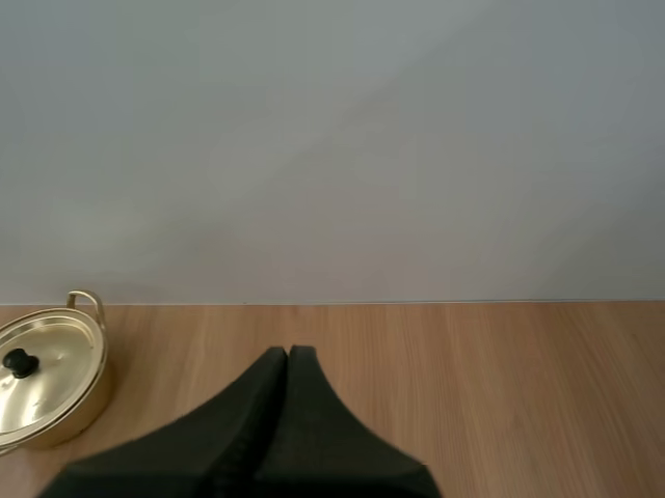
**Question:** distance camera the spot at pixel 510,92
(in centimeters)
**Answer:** about 34.0 centimeters

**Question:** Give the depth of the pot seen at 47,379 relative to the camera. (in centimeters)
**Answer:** about 45.2 centimeters

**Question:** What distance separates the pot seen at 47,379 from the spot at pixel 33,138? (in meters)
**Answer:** about 0.265 meters

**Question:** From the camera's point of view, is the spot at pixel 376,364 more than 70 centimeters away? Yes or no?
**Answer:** no

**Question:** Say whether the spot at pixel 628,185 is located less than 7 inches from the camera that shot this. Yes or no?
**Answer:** no

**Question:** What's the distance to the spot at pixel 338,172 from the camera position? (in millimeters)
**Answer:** about 406 millimeters

